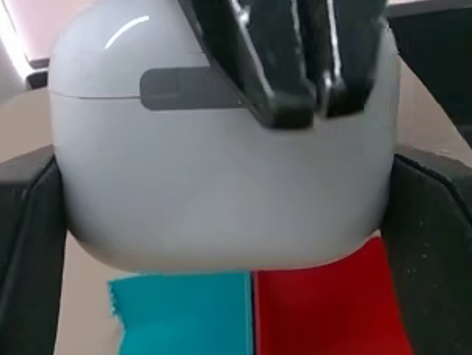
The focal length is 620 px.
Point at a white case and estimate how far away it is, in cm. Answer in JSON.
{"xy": [177, 176], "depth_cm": 9.0}
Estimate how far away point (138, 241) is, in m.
0.092
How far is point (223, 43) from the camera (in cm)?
6.5
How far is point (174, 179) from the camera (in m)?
0.090
